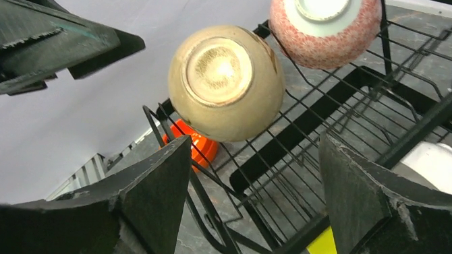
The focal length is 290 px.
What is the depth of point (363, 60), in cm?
55.5
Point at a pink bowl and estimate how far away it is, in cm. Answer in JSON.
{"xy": [325, 16], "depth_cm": 25.6}
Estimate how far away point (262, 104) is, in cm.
25.2
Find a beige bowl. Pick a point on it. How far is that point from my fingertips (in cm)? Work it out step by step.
Where the fingertips would meet: pixel (254, 141), depth ≈ 15.0 cm
Beige bowl: pixel (226, 79), depth ≈ 24.1 cm
Forward = object depth - fingertip depth = 24.1 - 15.0 = 9.1 cm
Right of the fingertips ≈ -2.4 cm
Down from the fingertips ≈ -4.0 cm
Distance = √(forward² + right² + down²) = √(9.1² + (-2.4)² + (-4.0)²) = 10.2 cm
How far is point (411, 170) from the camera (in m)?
0.298
